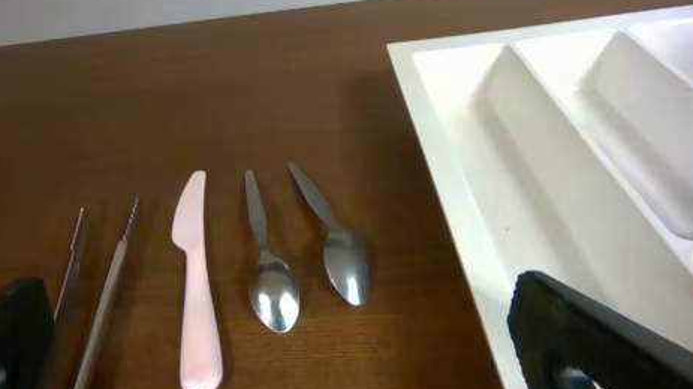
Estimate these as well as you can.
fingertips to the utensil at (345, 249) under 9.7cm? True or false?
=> false
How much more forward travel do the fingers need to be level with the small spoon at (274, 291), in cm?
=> around 13.1cm
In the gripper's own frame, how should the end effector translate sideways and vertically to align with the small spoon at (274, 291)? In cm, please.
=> left by 0.5cm and down by 12.7cm
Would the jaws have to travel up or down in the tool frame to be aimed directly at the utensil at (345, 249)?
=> down
